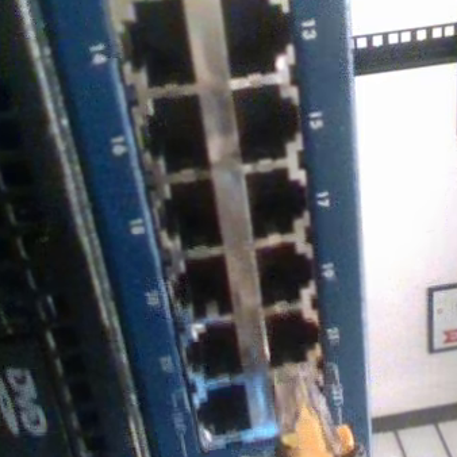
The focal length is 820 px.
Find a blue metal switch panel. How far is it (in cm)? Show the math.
Position in the image: (323, 177)
Opposite edges: (105, 252), (355, 196)
Size in pixels = √((355 − 105)² + (252 − 196)²) = 256 px
Actual size ≈ 4.3 cm
Distance from the camera = focal length × actual size / size in pixels = 820 × 4.3 / 256 = 13.8 cm
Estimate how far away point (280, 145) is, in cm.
13.4
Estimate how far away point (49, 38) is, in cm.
11.7
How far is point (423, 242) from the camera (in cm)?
394.7
